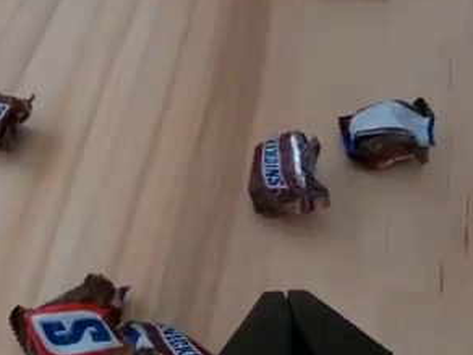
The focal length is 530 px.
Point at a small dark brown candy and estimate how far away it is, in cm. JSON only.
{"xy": [285, 190], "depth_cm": 22.4}
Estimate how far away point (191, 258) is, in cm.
23.7
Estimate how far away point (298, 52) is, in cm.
29.0
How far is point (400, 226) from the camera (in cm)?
23.0
